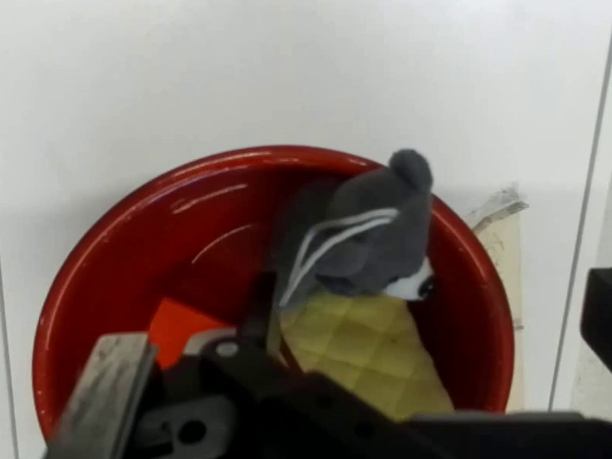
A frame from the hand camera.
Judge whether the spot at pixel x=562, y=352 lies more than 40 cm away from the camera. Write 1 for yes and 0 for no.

0

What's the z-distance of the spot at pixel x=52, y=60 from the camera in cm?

Roughly 21.0 cm.

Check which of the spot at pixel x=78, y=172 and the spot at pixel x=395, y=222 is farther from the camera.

The spot at pixel x=78, y=172, by depth.

